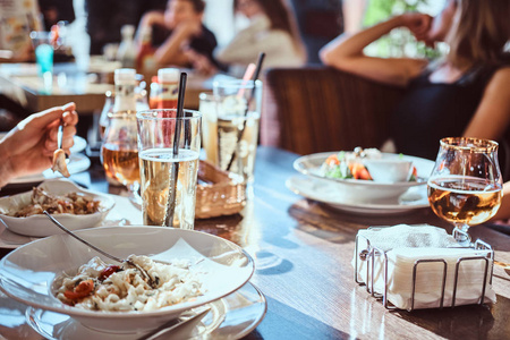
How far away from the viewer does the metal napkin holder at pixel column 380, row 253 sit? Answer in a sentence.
The camera is separated from the metal napkin holder at pixel column 380, row 253 by 1.062 meters.

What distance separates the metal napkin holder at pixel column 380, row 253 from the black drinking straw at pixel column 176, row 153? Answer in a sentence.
A straight line from the metal napkin holder at pixel column 380, row 253 to the black drinking straw at pixel column 176, row 153 would be 0.291 meters long.

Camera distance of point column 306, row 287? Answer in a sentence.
Point column 306, row 287 lies at roughly 1.103 meters from the camera.

